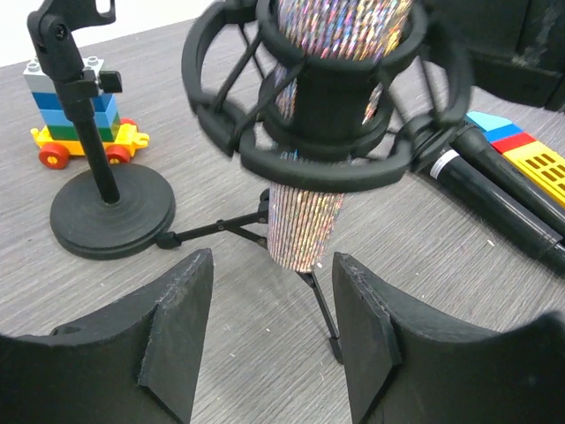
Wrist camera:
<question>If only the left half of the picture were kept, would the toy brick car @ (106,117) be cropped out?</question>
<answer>no</answer>
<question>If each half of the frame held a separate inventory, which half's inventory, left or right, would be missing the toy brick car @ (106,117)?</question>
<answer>right</answer>
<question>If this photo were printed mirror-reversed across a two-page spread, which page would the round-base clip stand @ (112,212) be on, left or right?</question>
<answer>right</answer>
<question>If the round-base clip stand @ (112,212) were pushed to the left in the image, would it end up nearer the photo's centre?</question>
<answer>no</answer>
